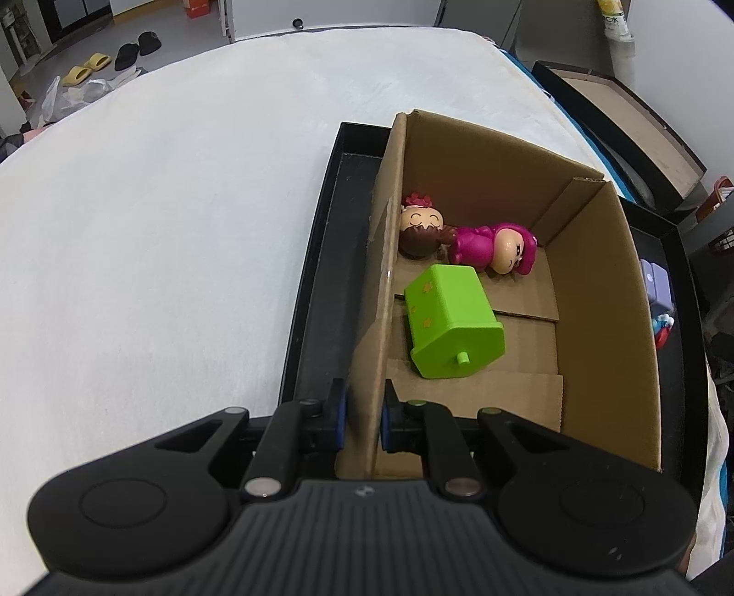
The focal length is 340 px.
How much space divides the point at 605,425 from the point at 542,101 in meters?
0.394

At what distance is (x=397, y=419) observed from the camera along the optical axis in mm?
99

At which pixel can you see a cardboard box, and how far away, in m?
(600, 294), 0.167 m

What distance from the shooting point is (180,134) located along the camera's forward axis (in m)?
0.256

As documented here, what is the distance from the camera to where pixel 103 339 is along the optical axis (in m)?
0.183

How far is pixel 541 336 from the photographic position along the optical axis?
8.12 inches

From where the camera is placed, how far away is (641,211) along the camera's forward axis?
0.254 metres

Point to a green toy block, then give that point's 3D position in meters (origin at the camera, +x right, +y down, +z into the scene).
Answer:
(451, 327), at (0.040, 0.010, 0.150)

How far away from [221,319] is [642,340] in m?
0.241

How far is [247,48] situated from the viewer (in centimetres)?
32.0

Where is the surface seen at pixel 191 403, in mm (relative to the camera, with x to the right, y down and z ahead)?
(-100, 58, 177)

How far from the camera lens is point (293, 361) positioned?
0.176m

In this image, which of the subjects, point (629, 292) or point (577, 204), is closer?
point (629, 292)

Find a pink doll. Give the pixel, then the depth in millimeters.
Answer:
(491, 246), 199 millimeters

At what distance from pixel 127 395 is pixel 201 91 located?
30.8 centimetres

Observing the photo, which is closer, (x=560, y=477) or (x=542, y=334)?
(x=560, y=477)

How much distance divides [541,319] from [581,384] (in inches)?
2.13

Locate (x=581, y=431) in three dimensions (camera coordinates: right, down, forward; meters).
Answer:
(0.133, 0.077, 0.166)

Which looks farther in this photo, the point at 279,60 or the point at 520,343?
the point at 279,60

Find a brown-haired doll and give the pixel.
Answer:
(416, 226)

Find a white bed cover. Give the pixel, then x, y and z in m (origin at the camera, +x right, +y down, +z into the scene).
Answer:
[159, 206], at (-0.159, -0.077, 0.225)

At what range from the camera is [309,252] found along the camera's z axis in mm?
190
